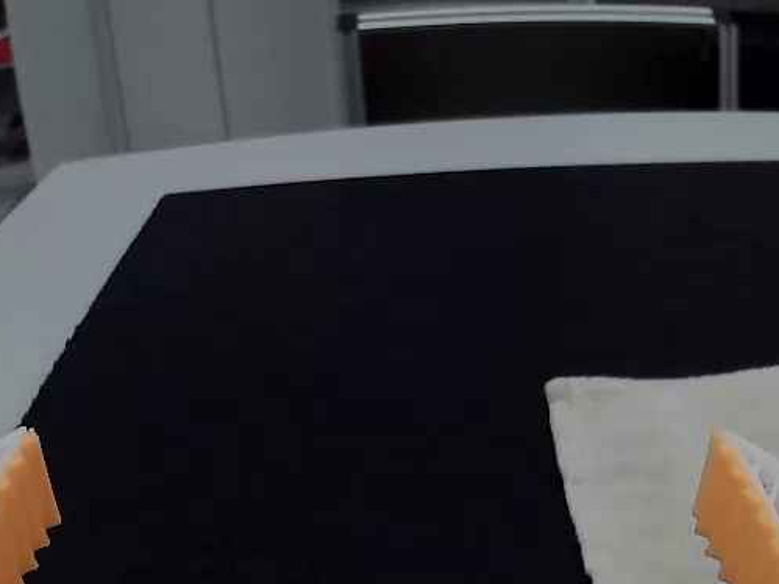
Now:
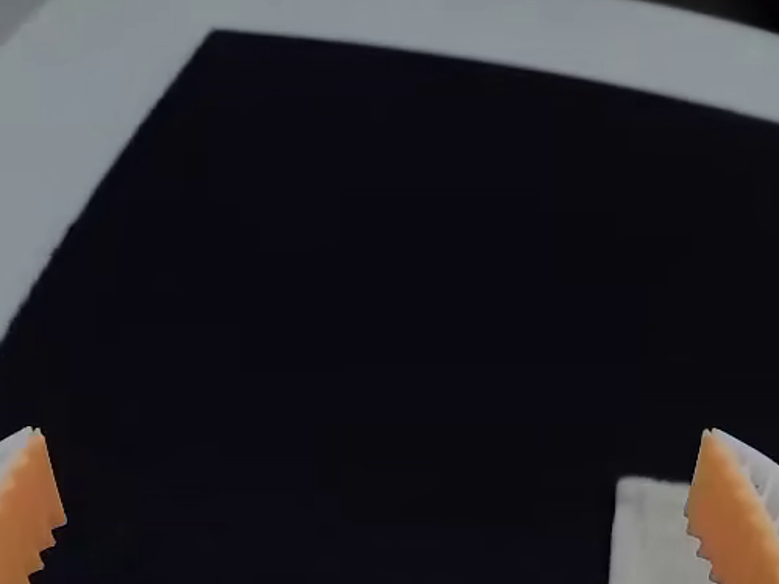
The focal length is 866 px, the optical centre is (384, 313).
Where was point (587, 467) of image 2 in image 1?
[517, 378]
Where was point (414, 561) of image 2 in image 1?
[385, 450]
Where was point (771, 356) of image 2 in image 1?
[666, 295]
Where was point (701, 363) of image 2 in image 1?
[603, 309]
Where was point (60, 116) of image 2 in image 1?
[55, 275]
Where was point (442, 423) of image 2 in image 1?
[394, 375]
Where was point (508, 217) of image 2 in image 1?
[427, 263]
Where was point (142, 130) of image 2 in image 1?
[126, 268]
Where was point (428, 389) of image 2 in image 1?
[379, 360]
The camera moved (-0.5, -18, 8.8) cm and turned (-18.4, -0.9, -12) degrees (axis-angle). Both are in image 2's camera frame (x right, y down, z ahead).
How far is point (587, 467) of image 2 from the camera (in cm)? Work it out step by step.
Same point in image 1: (517, 378)
Lens distortion: too large to triangulate
Depth by eye ~ 40.3 cm
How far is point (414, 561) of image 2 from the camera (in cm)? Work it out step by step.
Same point in image 1: (385, 450)
Lens distortion: too large to triangulate
Depth by eye ~ 35.9 cm
